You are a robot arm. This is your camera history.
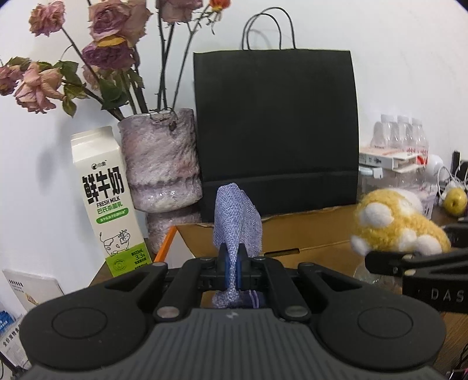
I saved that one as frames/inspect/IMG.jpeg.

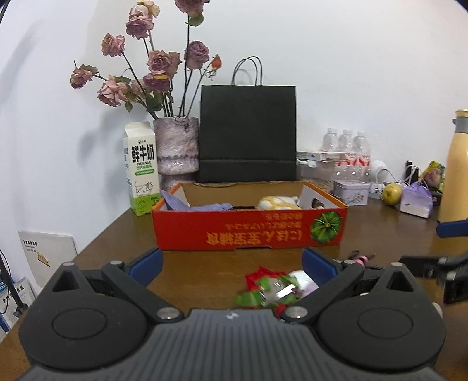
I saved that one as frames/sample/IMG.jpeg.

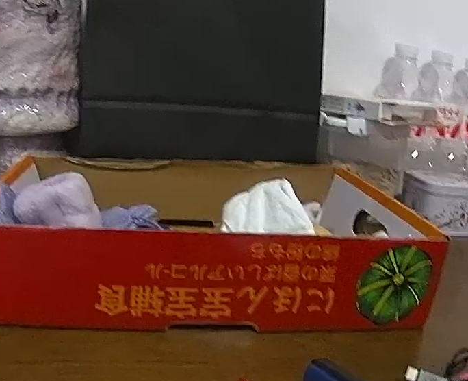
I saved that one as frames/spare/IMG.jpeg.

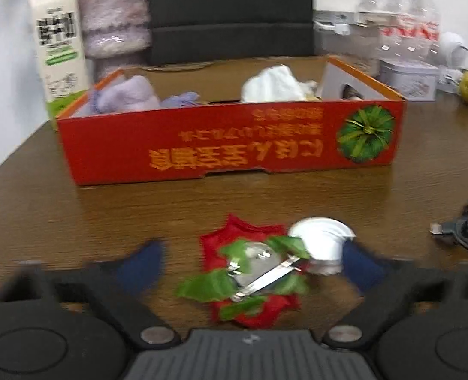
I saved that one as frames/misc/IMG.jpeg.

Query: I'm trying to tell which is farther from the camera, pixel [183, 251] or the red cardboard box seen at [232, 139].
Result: the red cardboard box seen at [232, 139]
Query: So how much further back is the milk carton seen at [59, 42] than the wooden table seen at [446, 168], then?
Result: around 9.1 cm
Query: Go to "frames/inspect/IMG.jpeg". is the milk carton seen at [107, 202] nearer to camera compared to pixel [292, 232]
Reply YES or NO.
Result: YES
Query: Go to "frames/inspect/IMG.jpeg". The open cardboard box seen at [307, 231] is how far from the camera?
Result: around 32.5 cm
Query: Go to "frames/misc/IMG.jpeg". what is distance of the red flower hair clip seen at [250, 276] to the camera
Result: around 14.9 cm
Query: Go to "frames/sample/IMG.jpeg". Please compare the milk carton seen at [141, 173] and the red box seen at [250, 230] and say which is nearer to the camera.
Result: the red box
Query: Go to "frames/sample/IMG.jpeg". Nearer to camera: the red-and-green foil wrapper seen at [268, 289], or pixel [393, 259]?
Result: the red-and-green foil wrapper seen at [268, 289]
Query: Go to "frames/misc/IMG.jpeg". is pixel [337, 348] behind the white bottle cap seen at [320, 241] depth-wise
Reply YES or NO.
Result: NO
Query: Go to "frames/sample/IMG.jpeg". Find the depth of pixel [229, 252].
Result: around 34.4 cm
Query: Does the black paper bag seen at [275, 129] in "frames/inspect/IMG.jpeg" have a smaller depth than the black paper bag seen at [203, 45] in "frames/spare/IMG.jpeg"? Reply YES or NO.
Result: YES
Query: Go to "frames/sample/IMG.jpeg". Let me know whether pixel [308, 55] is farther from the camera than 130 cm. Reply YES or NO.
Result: NO
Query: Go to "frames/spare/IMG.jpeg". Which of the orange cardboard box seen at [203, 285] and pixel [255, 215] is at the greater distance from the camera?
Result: pixel [255, 215]
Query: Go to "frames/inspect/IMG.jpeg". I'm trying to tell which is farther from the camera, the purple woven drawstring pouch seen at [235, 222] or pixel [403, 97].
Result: pixel [403, 97]
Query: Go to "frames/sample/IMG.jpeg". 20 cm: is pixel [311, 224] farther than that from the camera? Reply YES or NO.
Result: YES
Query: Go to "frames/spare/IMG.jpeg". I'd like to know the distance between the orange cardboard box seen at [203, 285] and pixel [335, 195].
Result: around 25.8 cm
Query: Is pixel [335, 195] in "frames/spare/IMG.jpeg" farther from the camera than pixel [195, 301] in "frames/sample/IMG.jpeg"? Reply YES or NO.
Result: YES
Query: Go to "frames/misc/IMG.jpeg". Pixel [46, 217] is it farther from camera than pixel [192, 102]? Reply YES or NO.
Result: NO
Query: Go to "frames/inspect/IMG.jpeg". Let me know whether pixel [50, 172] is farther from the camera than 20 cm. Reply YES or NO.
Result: YES
